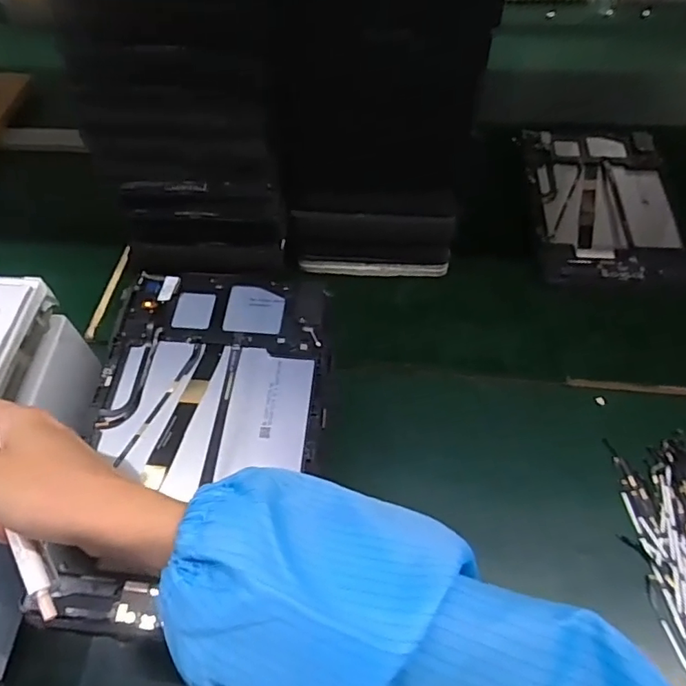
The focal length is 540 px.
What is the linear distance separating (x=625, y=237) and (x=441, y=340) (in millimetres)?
231

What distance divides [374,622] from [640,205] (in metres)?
0.572

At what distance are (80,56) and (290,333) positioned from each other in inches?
9.71

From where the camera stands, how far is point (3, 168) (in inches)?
25.97

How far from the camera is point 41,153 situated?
26.34 inches

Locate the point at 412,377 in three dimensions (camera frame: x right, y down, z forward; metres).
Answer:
(0.064, 0.035, 0.511)

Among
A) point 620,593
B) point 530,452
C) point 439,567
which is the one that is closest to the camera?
point 439,567

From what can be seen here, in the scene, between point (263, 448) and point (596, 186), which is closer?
point (263, 448)

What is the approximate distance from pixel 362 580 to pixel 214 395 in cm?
17.4

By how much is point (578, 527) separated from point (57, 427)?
38.6 centimetres

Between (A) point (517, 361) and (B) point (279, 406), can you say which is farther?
(A) point (517, 361)

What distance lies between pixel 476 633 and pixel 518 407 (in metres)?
0.296

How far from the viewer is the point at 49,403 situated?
39.7cm

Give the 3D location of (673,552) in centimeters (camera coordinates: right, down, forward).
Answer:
(24.5, 15.8, 41.5)

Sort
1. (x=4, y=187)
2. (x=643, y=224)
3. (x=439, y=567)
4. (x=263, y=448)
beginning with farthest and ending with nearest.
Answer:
(x=4, y=187) → (x=643, y=224) → (x=263, y=448) → (x=439, y=567)

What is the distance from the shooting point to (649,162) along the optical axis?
676 millimetres

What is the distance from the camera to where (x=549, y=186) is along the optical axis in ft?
2.121

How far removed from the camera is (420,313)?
1.791 feet

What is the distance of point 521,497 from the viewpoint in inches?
17.73

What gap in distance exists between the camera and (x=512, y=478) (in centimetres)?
45.9

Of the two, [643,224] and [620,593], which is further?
[643,224]

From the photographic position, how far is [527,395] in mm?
491

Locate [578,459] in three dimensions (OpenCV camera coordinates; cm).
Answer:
(19.4, 9.9, 46.0)
